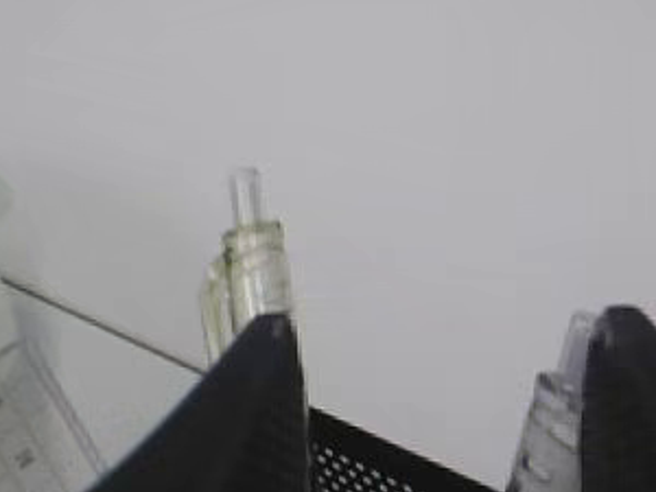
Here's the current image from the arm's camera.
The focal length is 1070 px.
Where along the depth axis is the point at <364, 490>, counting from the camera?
Somewhere near 19.8 centimetres.

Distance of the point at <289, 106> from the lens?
It's 47.0 centimetres away.

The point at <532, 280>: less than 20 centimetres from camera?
no

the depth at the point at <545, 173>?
The camera is 43.5 centimetres from the point at <545, 173>.

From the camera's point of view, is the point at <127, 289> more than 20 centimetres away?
yes

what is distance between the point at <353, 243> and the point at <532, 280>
Straight line: 6.7 centimetres.

